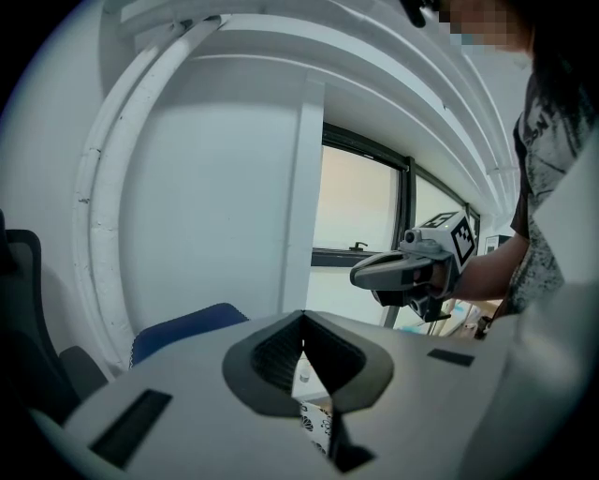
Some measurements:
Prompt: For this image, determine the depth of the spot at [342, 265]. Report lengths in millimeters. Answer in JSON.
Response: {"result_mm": 912}

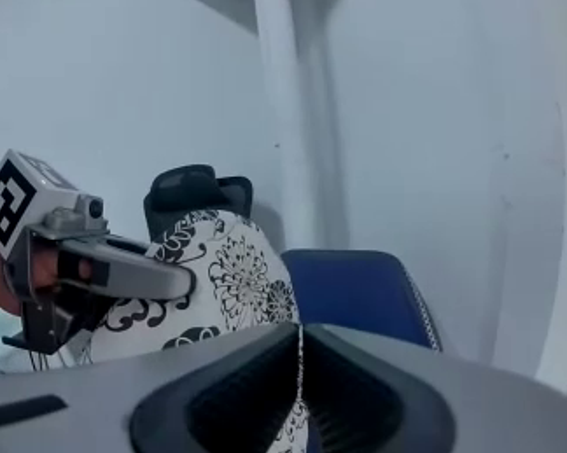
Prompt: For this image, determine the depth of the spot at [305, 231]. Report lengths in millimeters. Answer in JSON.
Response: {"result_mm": 838}

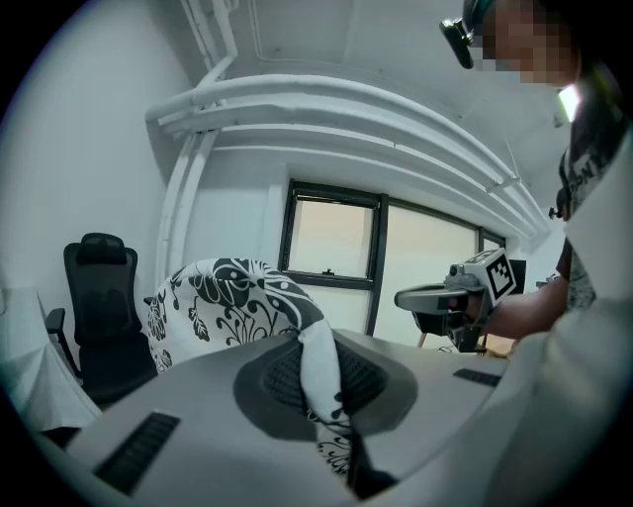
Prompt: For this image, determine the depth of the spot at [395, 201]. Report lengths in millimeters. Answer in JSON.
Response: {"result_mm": 1431}

